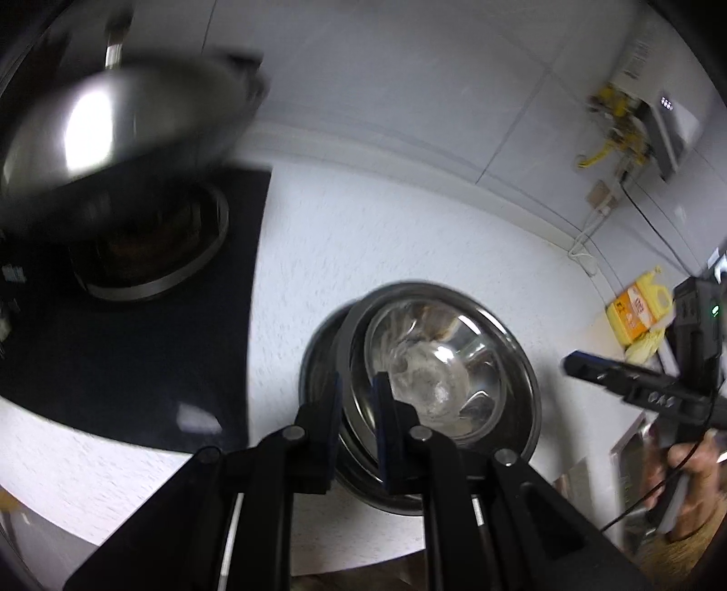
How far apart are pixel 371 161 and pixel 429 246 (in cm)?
20.5

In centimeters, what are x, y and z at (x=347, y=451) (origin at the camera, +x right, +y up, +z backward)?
(-0.8, -8.6, -14.9)

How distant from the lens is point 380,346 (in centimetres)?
21.0

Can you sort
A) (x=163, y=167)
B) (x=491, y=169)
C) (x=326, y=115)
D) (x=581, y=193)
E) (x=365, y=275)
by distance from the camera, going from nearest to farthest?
(x=163, y=167) < (x=365, y=275) < (x=326, y=115) < (x=491, y=169) < (x=581, y=193)

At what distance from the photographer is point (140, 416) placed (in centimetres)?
14.9

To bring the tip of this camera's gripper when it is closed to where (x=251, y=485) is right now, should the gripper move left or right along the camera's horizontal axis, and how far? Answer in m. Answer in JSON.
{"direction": "left", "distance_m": 0.027}

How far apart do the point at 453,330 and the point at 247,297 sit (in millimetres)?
191

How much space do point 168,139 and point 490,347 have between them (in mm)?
292

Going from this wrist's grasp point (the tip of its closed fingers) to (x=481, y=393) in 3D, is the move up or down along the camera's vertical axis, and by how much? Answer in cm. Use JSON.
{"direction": "down", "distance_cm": 3.8}

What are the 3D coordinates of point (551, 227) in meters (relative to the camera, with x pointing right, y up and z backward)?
(0.553, 0.230, -0.650)

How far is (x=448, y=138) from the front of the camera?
44.7cm

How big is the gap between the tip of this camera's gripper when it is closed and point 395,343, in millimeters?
102

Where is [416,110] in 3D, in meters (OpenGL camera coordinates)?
(0.097, 0.344, -0.396)

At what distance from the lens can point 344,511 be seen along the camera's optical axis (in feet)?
0.551

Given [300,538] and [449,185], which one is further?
[449,185]

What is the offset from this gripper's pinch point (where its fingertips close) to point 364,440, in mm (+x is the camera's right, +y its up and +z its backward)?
(2, -42, -15)

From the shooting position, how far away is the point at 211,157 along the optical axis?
0.545ft

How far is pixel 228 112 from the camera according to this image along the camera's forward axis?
0.163m

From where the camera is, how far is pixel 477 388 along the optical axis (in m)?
0.214

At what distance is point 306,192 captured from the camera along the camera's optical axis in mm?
385

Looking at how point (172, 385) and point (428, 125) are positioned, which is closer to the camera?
point (172, 385)

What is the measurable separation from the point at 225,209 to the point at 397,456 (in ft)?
1.073

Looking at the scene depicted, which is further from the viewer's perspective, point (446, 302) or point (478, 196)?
point (478, 196)

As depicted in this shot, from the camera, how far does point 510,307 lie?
0.391 meters

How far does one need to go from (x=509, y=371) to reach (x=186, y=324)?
0.282 metres

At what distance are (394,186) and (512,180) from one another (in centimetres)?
30.0

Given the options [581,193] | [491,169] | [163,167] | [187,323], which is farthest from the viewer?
[581,193]
